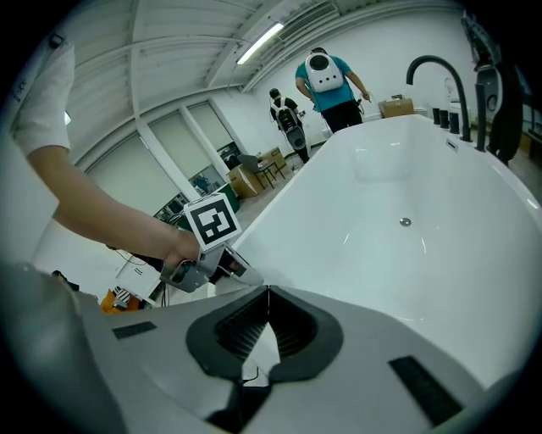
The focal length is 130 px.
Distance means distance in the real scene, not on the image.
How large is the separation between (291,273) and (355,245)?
40.2 cm

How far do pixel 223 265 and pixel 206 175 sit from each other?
9.348 ft

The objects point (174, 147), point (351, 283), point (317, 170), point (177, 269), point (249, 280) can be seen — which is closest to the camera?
point (177, 269)

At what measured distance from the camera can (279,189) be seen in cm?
203.5

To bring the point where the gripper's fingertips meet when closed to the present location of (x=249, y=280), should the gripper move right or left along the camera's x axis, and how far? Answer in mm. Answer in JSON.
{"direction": "left", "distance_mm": 32}

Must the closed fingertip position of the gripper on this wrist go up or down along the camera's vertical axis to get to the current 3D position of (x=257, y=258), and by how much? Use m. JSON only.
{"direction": "down", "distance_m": 0.050}

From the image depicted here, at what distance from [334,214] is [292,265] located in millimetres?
380

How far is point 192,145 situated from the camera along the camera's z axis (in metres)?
2.164

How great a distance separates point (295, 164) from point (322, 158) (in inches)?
87.82

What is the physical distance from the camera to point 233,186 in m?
2.453

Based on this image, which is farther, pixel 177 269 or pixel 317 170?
pixel 317 170

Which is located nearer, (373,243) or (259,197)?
(373,243)

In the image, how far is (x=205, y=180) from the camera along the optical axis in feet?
8.183

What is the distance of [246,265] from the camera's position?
21.0 cm

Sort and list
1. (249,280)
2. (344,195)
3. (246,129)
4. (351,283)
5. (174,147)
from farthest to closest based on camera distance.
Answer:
1. (246,129)
2. (174,147)
3. (344,195)
4. (351,283)
5. (249,280)

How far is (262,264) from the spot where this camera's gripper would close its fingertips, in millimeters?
273

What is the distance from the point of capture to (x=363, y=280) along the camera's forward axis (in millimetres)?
448

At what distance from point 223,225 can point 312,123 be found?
377.2 cm

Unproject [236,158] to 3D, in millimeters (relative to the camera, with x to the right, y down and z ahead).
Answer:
(-829, -1542, 2869)

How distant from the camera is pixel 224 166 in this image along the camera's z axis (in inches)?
101.04

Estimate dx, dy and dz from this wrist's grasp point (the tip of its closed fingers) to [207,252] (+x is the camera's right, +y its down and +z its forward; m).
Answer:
(-0.080, -0.012, 0.056)

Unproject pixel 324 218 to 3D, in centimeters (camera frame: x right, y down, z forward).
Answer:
(25.4, -1.9, 57.7)

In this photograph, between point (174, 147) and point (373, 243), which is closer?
point (373, 243)

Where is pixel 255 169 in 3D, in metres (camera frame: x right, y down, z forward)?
(-0.256, -0.881, 2.017)

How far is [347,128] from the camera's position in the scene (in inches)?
32.89

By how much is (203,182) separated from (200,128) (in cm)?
115.9

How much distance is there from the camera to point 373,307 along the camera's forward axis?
0.348 meters
